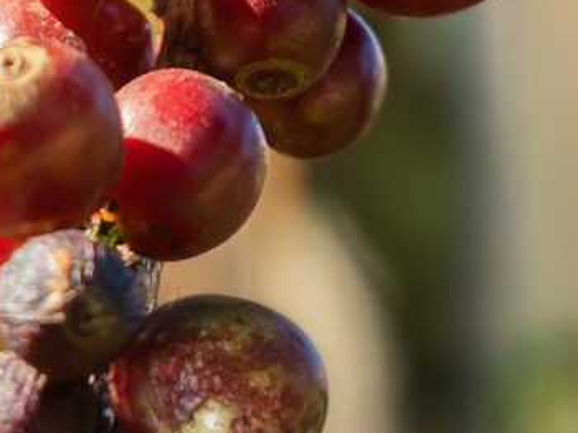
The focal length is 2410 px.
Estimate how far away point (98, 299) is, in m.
0.163
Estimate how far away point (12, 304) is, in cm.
16.5
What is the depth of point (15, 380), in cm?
17.0
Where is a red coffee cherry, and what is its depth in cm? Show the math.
Position in the image: (222, 392)
Opposite edges: (113, 364), (324, 417)
Span in pixels = sqrt((324 - 113)^2 + (417 - 364)^2) = 218 px
Actual span: about 1.5 cm
Depth = focal length * actual span / span in pixels = 2410 * 1.5 / 218 = 16.6 cm
